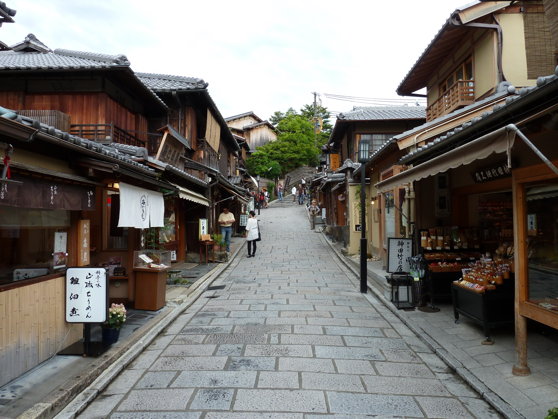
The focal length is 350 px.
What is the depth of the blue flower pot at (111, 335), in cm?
627.0
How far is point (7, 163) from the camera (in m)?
4.014
